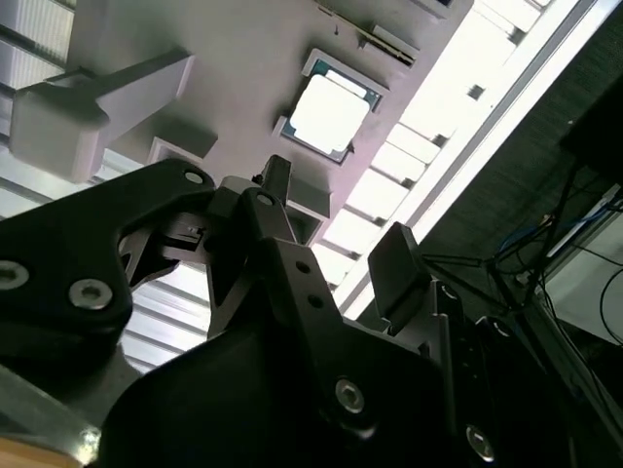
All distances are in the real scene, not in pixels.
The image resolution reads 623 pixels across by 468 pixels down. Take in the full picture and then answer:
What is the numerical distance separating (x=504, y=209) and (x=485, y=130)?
1092 mm

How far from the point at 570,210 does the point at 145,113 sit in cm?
137.4

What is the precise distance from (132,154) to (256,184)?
20.7cm

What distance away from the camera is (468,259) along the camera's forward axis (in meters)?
1.205

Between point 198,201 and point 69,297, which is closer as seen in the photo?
point 69,297

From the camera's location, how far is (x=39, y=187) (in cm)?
31.4

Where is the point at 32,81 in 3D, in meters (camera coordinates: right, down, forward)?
(-0.197, -0.106, 0.270)

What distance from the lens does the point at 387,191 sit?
0.308m

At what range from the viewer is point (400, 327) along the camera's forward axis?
0.129 m

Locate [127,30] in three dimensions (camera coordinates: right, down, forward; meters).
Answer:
(-0.119, -0.129, 0.247)

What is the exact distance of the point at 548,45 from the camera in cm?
24.8

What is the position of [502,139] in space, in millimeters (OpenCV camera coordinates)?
(141, -67, 281)

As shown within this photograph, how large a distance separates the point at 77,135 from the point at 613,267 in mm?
1469

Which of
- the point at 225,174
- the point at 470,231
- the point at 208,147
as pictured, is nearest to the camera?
the point at 208,147

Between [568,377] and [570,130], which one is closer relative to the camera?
[568,377]

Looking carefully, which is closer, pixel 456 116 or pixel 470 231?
pixel 456 116

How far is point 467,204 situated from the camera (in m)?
1.242

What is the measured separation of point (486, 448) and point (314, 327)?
37 millimetres

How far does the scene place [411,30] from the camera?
24.0 centimetres

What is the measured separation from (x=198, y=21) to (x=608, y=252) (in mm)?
1341

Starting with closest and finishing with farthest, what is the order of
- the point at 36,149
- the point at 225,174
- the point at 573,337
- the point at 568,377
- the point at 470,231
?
1. the point at 36,149
2. the point at 225,174
3. the point at 568,377
4. the point at 470,231
5. the point at 573,337

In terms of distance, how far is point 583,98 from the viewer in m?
1.056

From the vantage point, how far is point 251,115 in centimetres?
27.2
